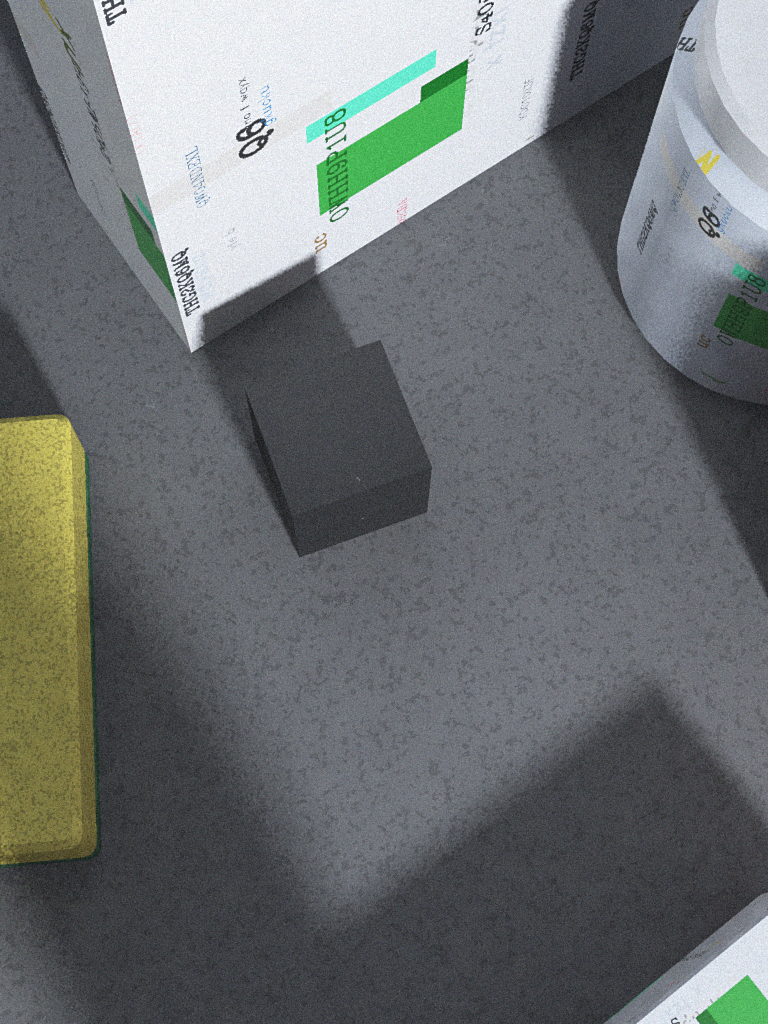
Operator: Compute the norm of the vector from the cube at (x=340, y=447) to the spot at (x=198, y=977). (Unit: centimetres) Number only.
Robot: 13.3
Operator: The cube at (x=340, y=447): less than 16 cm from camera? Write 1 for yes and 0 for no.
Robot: 0
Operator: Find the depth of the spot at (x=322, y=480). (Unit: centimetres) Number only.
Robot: 37.4
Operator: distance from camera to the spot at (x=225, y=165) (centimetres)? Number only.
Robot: 35.0
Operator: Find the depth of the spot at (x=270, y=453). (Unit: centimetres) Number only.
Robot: 37.6
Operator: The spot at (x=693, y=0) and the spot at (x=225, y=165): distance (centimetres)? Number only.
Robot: 15.9
